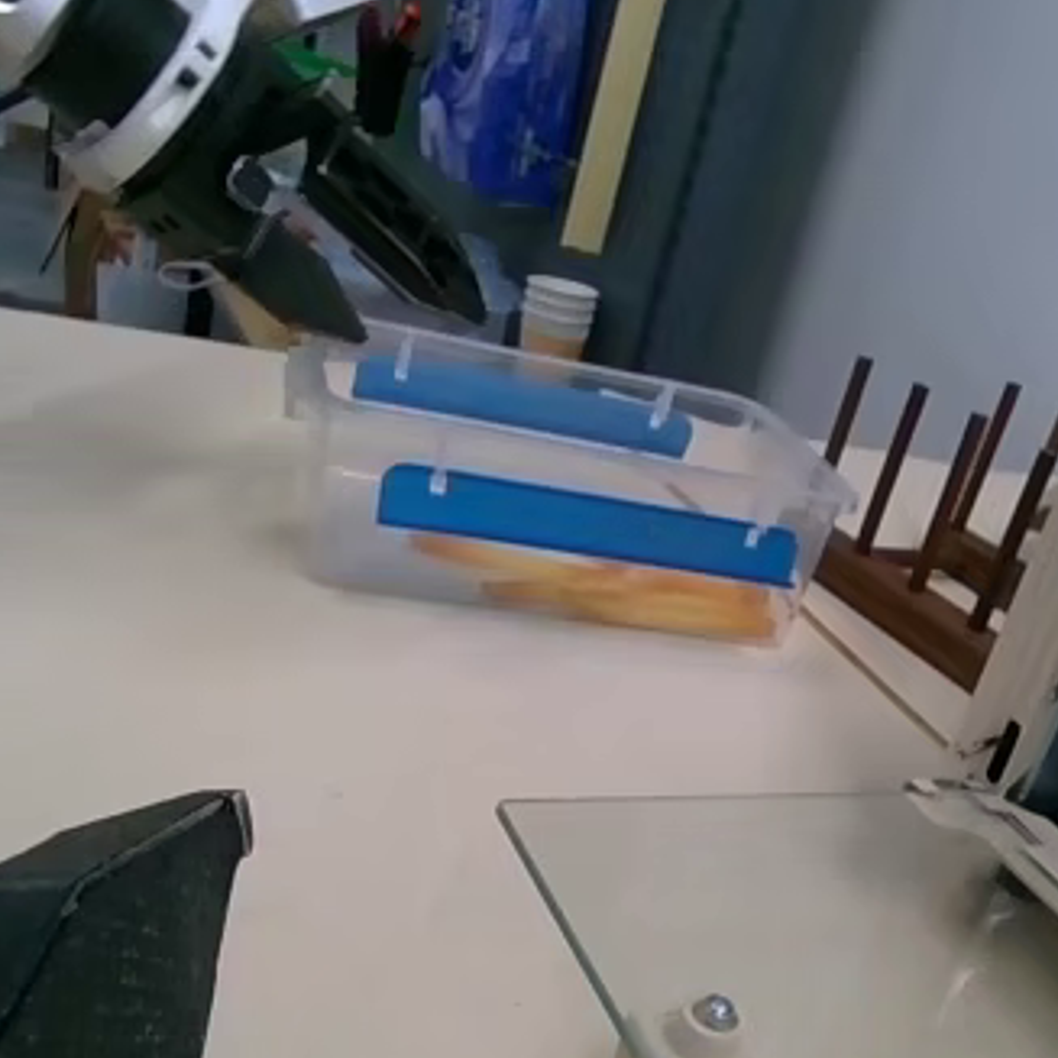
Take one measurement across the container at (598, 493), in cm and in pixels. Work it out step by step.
True span ≈ 18.4 cm
Edges: (308, 445), (825, 531)
Apparent span = √((825 - 308)² + (531 - 445)²) = 524 px
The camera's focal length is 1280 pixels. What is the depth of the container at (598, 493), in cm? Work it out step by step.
Distance from the camera = focal length · true span / apparent span = 1280 · 18.4 / 524 = 44.9 cm
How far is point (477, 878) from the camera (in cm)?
31.2
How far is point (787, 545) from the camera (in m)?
0.461
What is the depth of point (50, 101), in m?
0.382
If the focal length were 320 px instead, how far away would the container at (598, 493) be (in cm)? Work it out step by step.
Distance from the camera = focal length · true span / apparent span = 320 · 18.4 / 524 = 11.2 cm
